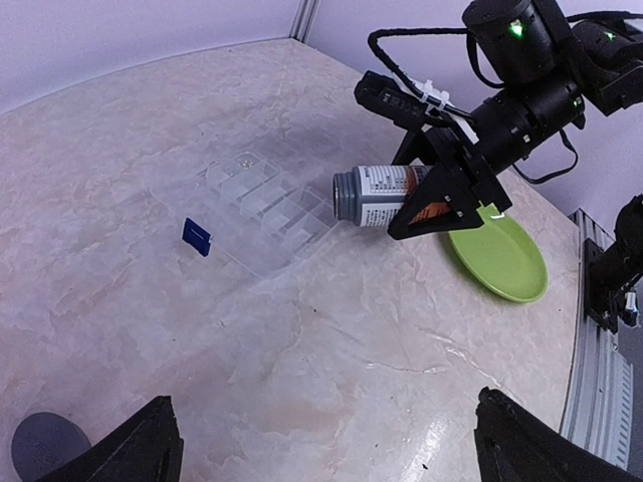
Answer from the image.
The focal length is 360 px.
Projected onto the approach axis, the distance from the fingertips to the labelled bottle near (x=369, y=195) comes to 0.21 m.
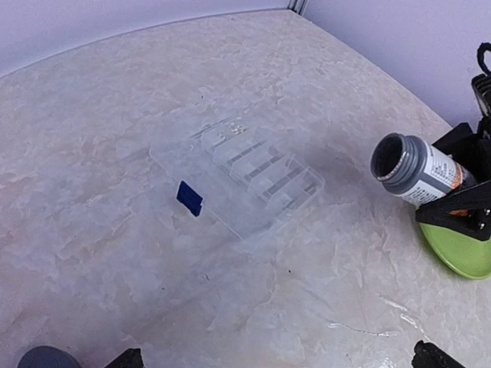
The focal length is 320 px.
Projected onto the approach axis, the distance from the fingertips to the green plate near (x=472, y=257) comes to 0.22 m.
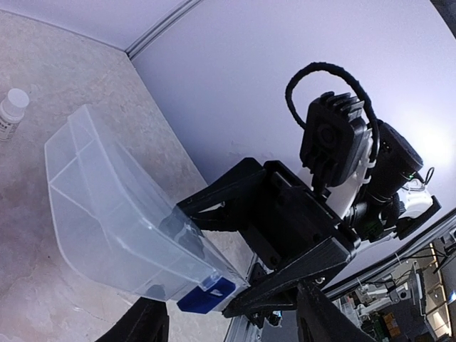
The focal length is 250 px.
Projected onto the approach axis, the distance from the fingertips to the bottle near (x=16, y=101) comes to 0.14 m.
